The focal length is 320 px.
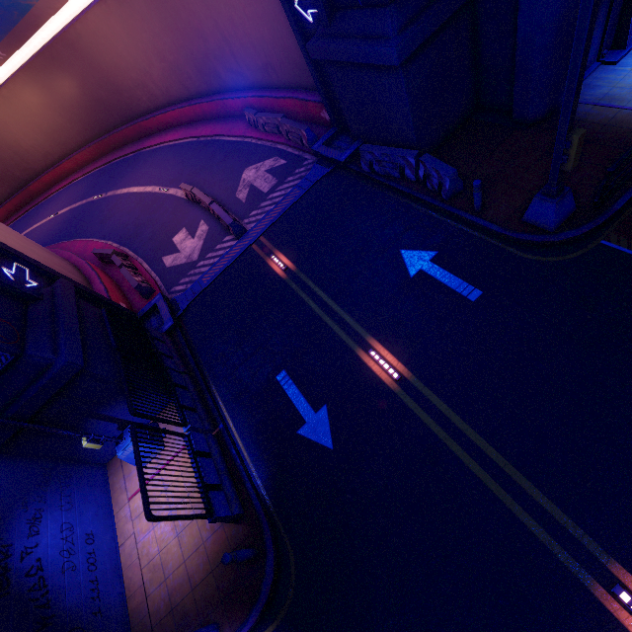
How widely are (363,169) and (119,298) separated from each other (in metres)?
12.8

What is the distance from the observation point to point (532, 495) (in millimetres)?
6184

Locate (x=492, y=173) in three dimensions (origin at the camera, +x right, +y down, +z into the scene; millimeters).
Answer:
(5517, -4466, 9891)

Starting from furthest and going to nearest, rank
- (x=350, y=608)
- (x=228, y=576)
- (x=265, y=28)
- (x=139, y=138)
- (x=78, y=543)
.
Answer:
1. (x=139, y=138)
2. (x=265, y=28)
3. (x=78, y=543)
4. (x=228, y=576)
5. (x=350, y=608)

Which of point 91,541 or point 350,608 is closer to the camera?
point 350,608

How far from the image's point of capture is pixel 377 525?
23.2 ft

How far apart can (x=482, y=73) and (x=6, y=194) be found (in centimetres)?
4739

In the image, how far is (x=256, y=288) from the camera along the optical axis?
493 inches

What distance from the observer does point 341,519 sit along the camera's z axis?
7441 millimetres

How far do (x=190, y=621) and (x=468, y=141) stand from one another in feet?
53.0

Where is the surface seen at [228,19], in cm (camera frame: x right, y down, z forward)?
(-422, -1432, 1525)

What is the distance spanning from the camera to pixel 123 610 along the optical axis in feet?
27.6

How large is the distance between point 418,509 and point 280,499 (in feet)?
11.4

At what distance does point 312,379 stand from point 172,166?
20649 mm

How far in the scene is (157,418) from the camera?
330 inches

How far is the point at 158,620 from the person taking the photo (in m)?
8.02

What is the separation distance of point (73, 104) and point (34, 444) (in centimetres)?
3127

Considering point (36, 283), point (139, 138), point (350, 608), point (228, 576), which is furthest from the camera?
point (139, 138)

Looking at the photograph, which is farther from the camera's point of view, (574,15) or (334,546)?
(574,15)

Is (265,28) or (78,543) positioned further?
(265,28)

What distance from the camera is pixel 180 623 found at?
25.4 ft

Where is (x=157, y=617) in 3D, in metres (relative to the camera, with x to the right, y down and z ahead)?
(-4.04, 7.69, 8.05)

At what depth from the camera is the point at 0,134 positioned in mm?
30438
